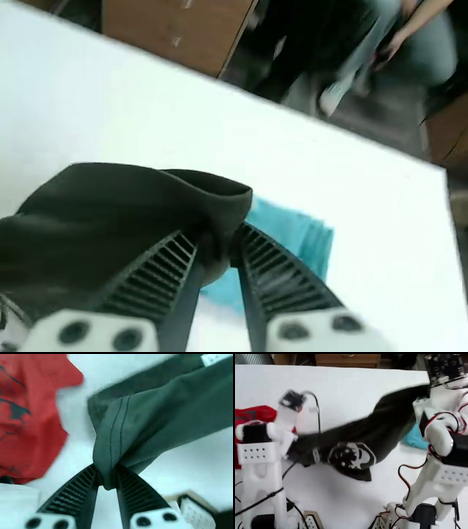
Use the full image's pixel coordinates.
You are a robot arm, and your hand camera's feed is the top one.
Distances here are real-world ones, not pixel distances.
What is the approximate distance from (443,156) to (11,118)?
5.887ft

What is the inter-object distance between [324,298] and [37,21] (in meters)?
0.516

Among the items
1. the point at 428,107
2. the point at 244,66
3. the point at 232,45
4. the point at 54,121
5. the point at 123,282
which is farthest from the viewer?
the point at 428,107

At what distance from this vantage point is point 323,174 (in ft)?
1.634

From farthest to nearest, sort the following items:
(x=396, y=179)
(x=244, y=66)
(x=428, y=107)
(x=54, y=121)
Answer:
(x=428, y=107), (x=244, y=66), (x=396, y=179), (x=54, y=121)

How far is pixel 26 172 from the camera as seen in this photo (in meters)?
0.353

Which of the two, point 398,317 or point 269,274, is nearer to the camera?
point 269,274

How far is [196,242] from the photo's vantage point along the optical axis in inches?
4.66

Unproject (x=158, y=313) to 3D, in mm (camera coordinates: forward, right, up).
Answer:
(83, -21, -34)

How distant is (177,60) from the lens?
1313 millimetres

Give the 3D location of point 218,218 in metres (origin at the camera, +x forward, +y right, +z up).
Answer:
(0.129, -0.009, -0.016)

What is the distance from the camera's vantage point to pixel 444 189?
1.902 feet

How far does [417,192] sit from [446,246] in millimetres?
94

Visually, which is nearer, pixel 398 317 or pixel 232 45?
pixel 398 317

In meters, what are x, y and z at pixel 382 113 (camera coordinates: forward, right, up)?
(1.744, 0.742, 0.331)

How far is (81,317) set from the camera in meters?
0.074

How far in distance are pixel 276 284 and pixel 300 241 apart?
33.0cm

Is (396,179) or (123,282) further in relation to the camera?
(396,179)

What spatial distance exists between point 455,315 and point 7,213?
582 millimetres

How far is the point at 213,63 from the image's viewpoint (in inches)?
51.04

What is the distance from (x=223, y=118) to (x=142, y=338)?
16.60 inches

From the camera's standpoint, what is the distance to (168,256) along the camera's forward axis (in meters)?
0.107

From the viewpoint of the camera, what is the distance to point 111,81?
43.8cm
